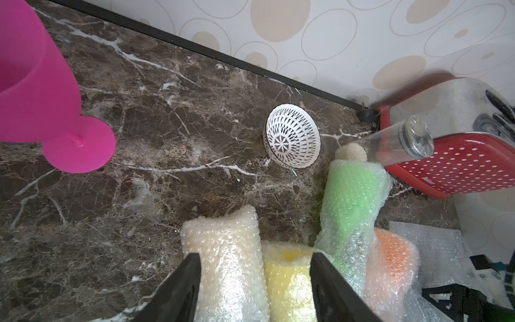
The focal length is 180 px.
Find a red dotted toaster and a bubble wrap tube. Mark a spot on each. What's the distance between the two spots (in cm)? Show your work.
Red dotted toaster: pixel (467, 115), depth: about 34.5 cm
Bubble wrap tube: pixel (358, 185), depth: about 31.4 cm
Difference in the image plane: about 25.7 cm
Depth difference = 34.5 - 31.4 = 3.1 cm
Straight-line distance = sqrt(difference in the image plane^2 + depth difference^2) = sqrt(25.7^2 + 3.1^2) = 25.9 cm
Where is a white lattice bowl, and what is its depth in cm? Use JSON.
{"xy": [290, 132], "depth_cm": 36.2}
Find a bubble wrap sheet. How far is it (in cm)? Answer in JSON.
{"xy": [287, 257], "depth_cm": 24.2}
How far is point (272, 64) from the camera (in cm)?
41.8
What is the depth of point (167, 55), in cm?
31.8
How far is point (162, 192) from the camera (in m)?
0.265
